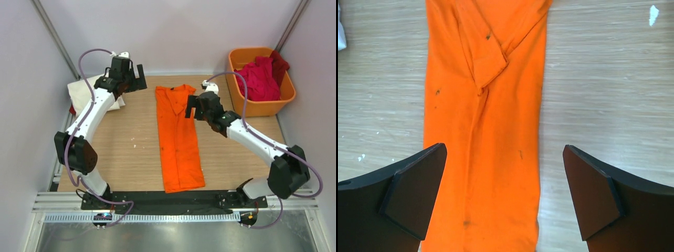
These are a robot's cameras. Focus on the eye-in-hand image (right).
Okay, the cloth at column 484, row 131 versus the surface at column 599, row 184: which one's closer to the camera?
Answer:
surface at column 599, row 184
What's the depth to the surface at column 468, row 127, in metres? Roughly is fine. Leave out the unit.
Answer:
0.32
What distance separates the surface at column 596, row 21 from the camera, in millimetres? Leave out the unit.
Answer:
301
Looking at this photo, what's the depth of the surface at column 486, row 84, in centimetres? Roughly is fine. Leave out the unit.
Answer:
31
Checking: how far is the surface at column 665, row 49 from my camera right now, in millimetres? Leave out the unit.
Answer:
277
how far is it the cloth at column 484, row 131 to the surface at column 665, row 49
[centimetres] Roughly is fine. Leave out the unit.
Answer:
28
